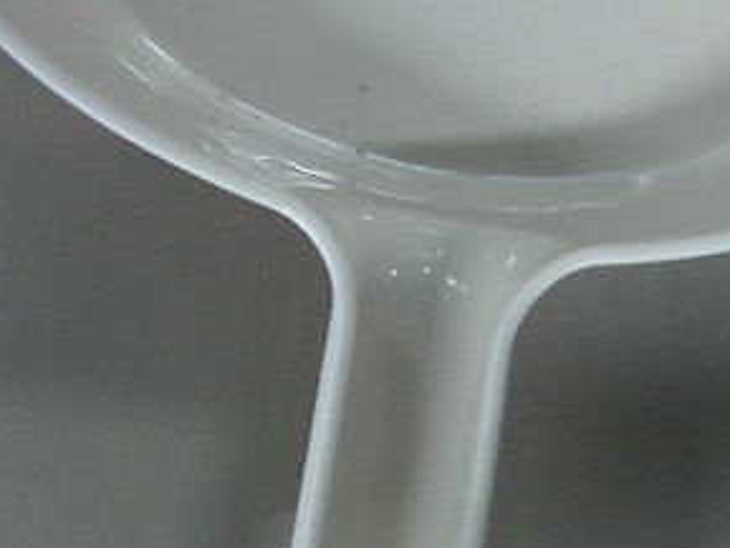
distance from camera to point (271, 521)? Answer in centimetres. 26.0
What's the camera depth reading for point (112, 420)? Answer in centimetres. 25.8
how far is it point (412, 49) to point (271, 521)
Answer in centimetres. 10.6
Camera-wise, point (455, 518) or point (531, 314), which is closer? point (455, 518)
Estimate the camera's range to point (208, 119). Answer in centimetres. 24.2
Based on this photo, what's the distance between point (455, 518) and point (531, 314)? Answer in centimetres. 7.2
